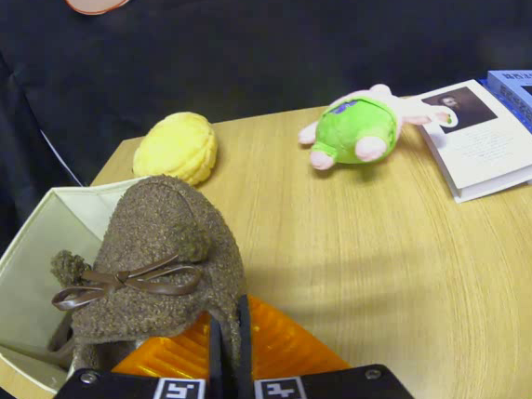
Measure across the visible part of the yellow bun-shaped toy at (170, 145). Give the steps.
True size ≈ 13.6 cm
Opposite edges: (142, 141), (218, 153)
Size in the image = √((218 - 142)² + (153 - 141)²) = 77 px
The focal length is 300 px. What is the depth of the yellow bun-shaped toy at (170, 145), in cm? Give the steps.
Depth = focal length · true size / size in the image = 300 · 13.6 / 77 = 53.0 cm
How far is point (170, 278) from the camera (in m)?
0.124
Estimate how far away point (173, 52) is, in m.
0.685
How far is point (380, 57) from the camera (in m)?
0.574
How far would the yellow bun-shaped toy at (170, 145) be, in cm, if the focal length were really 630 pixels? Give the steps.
Depth = focal length · true size / size in the image = 630 · 13.6 / 77 = 111.3 cm
